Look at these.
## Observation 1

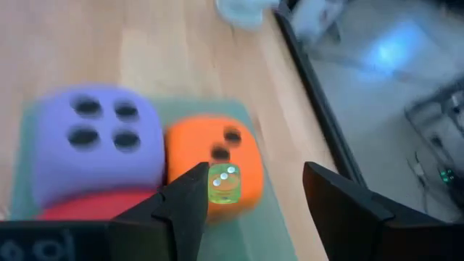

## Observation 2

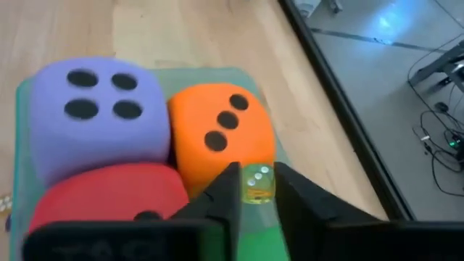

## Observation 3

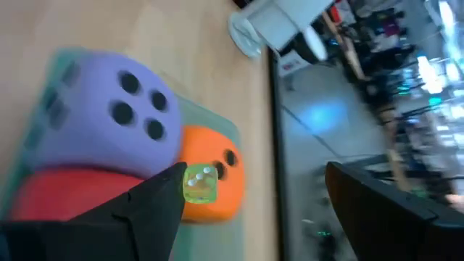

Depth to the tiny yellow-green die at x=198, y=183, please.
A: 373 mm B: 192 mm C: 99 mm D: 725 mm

C: 99 mm

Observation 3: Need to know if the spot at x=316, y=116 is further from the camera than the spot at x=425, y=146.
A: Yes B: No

B: No

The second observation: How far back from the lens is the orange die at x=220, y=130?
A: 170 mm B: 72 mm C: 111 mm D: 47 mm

A: 170 mm

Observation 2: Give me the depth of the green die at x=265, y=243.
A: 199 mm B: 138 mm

A: 199 mm

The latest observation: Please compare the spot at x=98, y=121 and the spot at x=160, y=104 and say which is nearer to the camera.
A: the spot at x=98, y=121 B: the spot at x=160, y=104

A: the spot at x=98, y=121

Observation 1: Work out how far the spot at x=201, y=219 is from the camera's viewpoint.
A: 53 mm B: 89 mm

B: 89 mm

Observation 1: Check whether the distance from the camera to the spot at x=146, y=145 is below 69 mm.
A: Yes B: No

B: No

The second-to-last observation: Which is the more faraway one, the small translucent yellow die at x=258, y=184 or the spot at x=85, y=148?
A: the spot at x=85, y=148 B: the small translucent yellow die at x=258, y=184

A: the spot at x=85, y=148

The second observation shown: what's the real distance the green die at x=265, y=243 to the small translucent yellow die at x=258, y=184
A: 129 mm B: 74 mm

A: 129 mm

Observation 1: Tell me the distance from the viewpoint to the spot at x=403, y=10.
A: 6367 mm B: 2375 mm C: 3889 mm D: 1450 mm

C: 3889 mm

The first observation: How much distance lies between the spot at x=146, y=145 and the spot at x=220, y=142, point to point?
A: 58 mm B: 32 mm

A: 58 mm

